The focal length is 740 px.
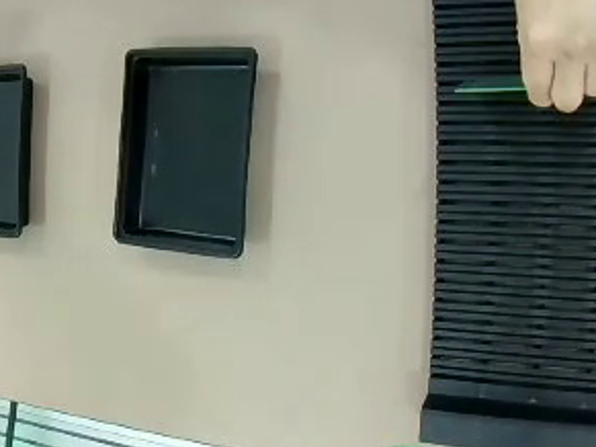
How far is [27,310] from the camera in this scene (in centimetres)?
78.6

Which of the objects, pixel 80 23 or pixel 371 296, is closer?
pixel 371 296

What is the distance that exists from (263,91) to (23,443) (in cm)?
65.9

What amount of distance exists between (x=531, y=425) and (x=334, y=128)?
303mm

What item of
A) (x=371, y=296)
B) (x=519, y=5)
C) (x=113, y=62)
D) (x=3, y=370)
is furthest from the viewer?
(x=3, y=370)

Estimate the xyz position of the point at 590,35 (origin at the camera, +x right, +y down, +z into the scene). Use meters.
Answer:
(0.200, -0.125, 0.458)

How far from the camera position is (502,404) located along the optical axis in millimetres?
578

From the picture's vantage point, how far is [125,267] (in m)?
0.732

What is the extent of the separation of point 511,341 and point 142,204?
1.233ft

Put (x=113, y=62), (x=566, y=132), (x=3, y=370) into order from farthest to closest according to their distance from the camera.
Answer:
(x=3, y=370) → (x=113, y=62) → (x=566, y=132)

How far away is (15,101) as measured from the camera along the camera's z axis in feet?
2.541

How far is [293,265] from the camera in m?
0.667

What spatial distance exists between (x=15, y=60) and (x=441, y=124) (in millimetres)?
484

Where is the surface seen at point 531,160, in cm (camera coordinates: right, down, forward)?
(18.8, -5.0, 56.7)

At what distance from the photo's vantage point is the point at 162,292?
71.9 cm

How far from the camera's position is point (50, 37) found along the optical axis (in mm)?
754

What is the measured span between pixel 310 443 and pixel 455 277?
213 mm

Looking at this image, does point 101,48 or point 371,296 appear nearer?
point 371,296

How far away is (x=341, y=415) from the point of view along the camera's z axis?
2.154ft

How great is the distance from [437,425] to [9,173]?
536mm

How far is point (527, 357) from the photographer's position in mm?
572

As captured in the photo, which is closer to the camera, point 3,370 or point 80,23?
point 80,23

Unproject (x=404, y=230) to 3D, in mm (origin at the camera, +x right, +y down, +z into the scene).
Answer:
(92, 6, 628)
